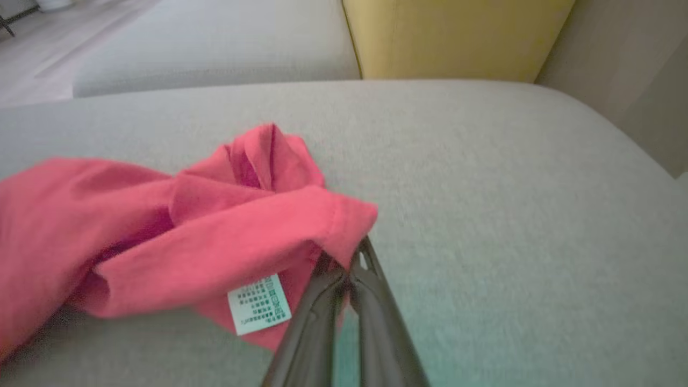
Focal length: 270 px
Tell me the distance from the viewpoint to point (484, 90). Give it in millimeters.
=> 334 mm.
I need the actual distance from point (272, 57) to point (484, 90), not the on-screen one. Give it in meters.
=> 0.360 m.
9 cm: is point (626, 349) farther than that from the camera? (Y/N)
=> Y.
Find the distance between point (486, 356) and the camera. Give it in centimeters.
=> 14.1 cm.
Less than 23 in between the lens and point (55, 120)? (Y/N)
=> Y.
